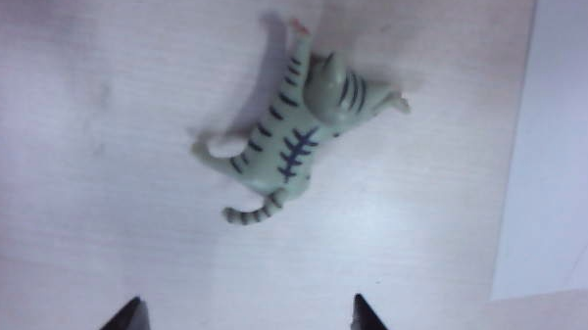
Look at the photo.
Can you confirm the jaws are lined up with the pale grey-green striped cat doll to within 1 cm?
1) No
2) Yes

1

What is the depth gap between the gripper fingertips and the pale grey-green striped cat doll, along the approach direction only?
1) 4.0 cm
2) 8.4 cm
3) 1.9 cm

1

